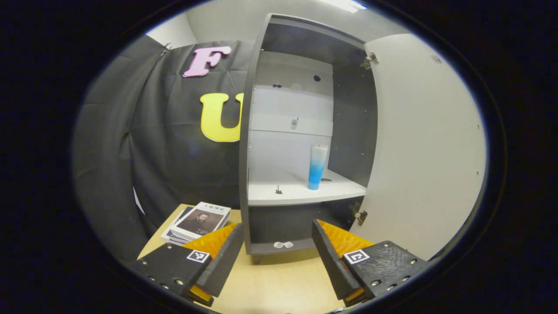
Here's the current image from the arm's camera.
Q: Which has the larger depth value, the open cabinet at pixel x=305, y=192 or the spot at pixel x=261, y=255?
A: the spot at pixel x=261, y=255
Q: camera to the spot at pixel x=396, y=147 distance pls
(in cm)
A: 25 cm
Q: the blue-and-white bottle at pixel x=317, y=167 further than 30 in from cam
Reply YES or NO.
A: NO
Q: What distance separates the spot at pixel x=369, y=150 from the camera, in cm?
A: 37 cm
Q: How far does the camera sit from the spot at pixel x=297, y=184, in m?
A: 0.39 m
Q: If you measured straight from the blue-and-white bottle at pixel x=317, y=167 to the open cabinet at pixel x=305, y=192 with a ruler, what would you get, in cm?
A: 8 cm
